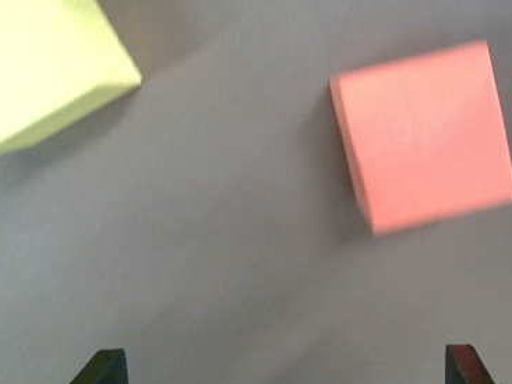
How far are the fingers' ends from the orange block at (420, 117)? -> 0.098 metres
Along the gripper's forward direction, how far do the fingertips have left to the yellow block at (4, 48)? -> 0.044 metres
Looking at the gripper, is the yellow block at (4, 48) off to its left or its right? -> Left
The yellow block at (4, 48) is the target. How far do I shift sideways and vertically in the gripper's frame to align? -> Left: 0.105 metres, up: 0.096 metres
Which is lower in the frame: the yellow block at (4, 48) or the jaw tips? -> The jaw tips
